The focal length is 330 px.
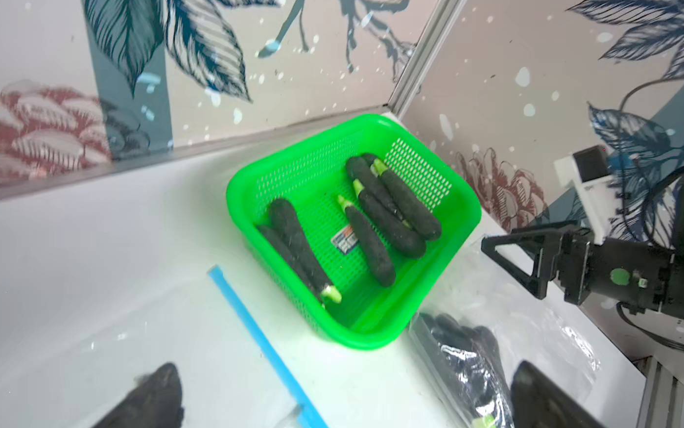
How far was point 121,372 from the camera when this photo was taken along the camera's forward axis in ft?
1.13

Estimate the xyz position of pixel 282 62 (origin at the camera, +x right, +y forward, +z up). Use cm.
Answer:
(-10.5, 57.0, 25.2)

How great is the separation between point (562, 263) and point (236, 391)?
14.14 inches

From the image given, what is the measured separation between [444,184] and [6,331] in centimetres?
59.3

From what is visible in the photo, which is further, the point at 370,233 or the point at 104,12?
the point at 370,233

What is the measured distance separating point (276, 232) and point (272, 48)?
0.965ft

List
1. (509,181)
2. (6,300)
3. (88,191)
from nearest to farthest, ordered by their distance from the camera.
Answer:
1. (6,300)
2. (88,191)
3. (509,181)

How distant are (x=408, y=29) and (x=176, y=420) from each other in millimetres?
775

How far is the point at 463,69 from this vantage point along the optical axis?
724 millimetres

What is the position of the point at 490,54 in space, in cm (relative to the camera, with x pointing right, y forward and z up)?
(31.1, 66.8, 31.4)

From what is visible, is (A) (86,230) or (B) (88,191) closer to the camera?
(A) (86,230)

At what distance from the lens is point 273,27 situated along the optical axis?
0.51 meters

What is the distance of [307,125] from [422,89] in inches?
12.84

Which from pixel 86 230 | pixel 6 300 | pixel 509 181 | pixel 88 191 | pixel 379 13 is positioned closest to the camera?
pixel 6 300

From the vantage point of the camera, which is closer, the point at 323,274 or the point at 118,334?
the point at 118,334

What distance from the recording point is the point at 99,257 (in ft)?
1.30

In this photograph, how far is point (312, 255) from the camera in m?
0.46

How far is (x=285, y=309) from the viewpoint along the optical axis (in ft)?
1.44

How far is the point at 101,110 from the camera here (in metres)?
0.44

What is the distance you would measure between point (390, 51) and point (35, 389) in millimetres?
757

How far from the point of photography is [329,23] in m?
0.57

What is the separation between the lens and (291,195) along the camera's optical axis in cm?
51.9

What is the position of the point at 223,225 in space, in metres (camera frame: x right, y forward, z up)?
(-0.170, 0.477, -0.013)
